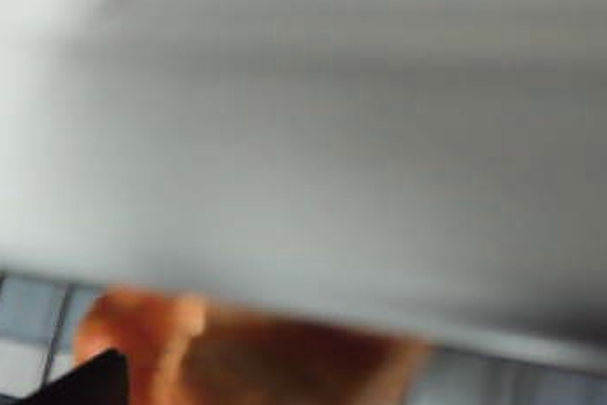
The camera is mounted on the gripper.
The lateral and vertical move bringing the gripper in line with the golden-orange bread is two centimetres to the left and one centimetre down.
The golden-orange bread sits fourteen centimetres from the camera.
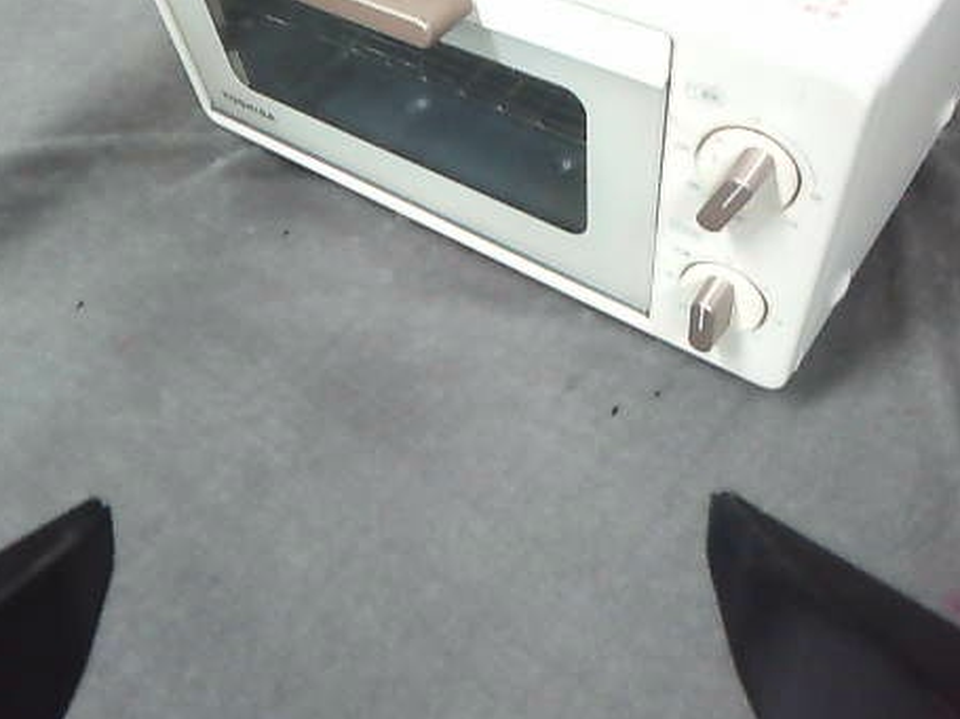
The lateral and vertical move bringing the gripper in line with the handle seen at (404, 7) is zero centimetres to the left and five centimetres up.
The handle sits thirty-five centimetres from the camera.
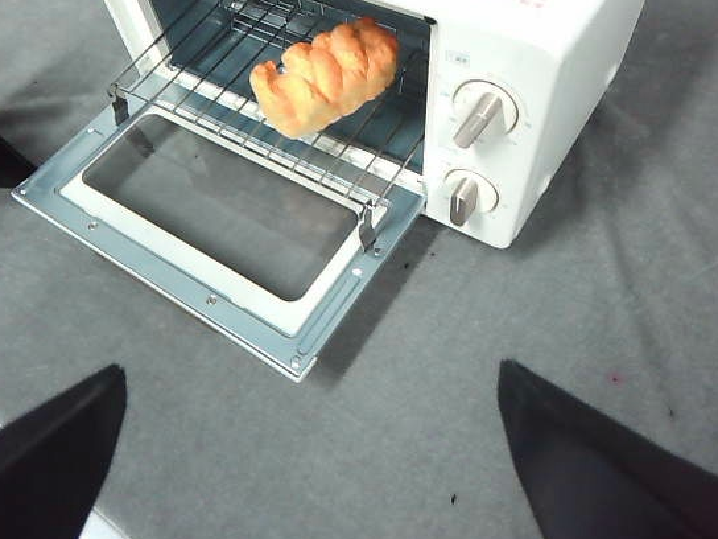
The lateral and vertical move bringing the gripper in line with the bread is two centimetres to the right and three centimetres up.
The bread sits forty centimetres from the camera.
